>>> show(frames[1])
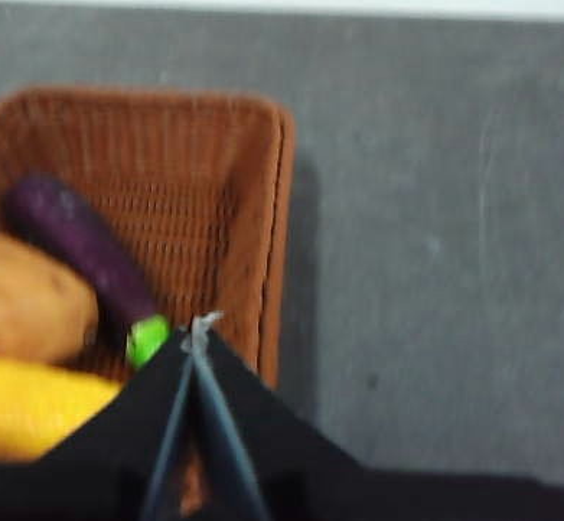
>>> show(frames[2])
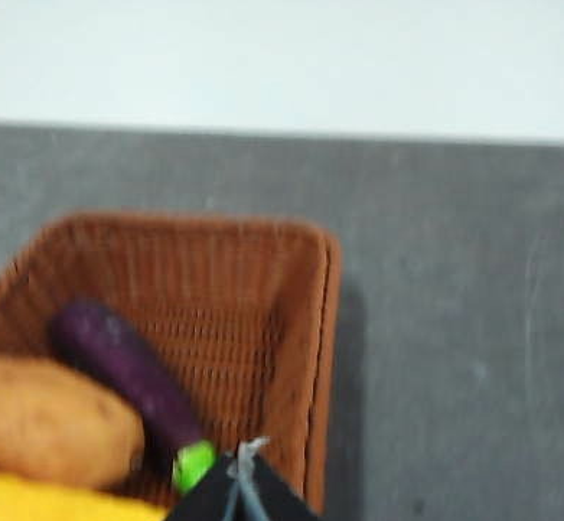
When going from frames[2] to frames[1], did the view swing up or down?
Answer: Down.
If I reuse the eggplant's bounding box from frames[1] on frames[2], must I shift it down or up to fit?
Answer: Down.
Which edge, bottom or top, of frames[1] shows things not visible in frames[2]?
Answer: Bottom.
